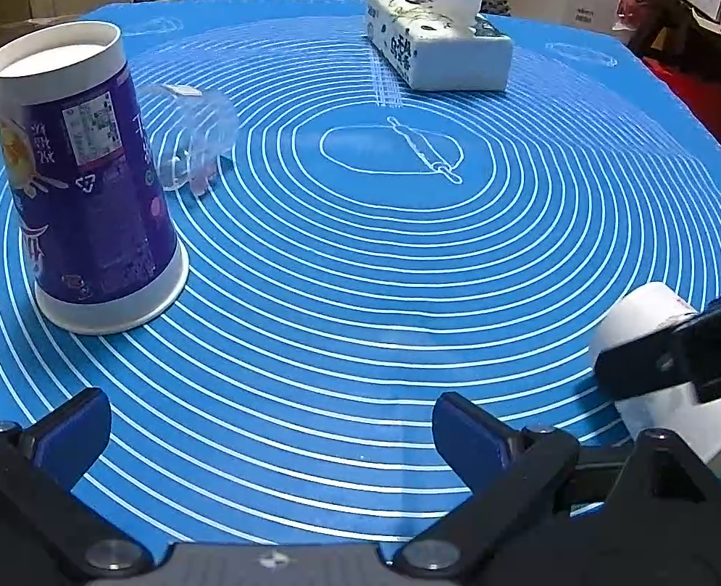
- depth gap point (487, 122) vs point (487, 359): 0.147 m.
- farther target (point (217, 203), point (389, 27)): Point (389, 27).
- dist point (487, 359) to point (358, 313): 0.062 m.
